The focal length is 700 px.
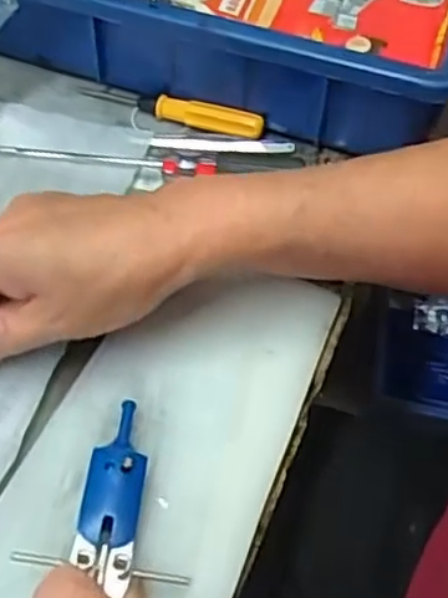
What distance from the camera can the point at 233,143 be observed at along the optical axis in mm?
418

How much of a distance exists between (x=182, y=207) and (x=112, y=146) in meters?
0.142

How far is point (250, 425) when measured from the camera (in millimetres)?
305

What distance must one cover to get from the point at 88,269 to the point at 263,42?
17.5cm

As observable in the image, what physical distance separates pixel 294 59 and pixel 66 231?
0.167 m

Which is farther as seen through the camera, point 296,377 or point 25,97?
point 25,97

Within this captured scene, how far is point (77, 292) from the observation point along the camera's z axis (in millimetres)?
270

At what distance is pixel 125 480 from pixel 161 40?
0.817 ft

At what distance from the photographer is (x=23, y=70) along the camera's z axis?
1.506 ft

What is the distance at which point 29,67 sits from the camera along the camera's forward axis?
0.460 meters

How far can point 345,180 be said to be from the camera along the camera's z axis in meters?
0.293

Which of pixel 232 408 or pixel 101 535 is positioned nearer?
pixel 101 535

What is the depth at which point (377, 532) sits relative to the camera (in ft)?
1.464

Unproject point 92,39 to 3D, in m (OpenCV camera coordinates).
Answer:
(-0.080, -0.158, 0.409)

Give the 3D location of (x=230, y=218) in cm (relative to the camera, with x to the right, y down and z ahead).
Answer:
(0.3, -3.3, 28.0)

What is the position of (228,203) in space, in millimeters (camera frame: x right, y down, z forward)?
(2, -39, 284)

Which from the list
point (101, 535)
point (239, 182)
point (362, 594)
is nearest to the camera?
point (101, 535)

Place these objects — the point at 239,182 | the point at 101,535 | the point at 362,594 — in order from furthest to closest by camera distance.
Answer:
the point at 362,594
the point at 239,182
the point at 101,535

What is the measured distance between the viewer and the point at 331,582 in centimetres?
44.1

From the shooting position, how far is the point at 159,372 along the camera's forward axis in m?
0.313

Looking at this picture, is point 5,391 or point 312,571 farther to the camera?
point 312,571

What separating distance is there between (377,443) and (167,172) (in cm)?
21.9

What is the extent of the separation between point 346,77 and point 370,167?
8.4cm
